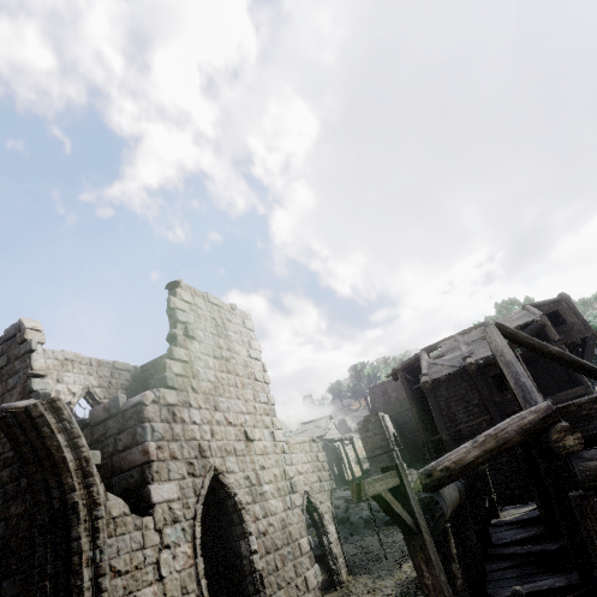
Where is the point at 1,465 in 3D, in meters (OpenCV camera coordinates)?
(-7.73, 4.38, 9.70)

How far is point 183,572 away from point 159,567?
61cm

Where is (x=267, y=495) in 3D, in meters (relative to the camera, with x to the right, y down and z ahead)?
(-0.89, 5.63, 10.58)

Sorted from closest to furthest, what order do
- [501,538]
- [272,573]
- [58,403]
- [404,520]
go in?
[404,520] → [58,403] → [272,573] → [501,538]

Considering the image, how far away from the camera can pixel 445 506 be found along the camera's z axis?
20.2ft

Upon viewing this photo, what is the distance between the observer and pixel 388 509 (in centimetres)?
488

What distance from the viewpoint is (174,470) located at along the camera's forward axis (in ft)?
26.6

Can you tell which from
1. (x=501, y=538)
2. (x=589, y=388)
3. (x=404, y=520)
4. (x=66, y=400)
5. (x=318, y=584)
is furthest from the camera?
(x=589, y=388)

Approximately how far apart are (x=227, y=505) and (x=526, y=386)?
7756 mm

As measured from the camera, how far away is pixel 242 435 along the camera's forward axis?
35.6 feet

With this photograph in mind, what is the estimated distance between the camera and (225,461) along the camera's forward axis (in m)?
9.68

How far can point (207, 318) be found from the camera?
12.1 metres

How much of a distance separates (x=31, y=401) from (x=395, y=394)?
42.6 m

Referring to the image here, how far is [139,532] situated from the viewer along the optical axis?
22.2 feet

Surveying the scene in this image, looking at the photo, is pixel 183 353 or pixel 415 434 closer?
pixel 183 353

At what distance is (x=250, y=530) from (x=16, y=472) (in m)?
6.07

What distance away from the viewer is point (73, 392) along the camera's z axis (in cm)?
1307

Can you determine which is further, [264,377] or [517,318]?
[517,318]

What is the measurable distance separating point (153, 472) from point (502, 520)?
12.9m

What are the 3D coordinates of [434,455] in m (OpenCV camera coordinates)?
(8.92, 10.46, 24.81)

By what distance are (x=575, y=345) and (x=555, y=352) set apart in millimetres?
13838

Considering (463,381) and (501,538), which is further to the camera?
(463,381)

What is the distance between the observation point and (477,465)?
631 cm
